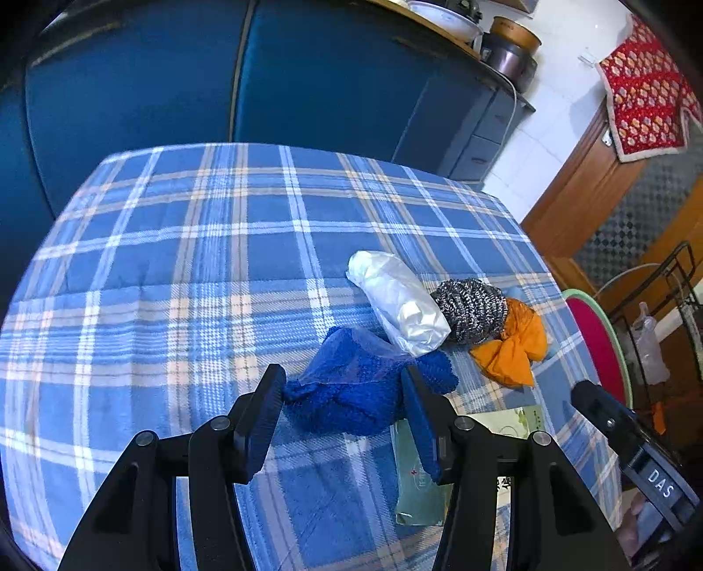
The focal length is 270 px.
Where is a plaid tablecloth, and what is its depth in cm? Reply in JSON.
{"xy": [176, 286], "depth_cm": 14.3}
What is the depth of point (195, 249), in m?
0.161
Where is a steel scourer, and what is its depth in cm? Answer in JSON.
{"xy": [470, 310], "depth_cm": 14.6}
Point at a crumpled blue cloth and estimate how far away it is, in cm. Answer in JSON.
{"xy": [365, 395], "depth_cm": 11.0}
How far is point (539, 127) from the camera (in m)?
0.813
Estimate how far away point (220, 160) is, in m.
0.227
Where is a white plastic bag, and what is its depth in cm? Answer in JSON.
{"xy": [398, 301], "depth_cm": 13.3}
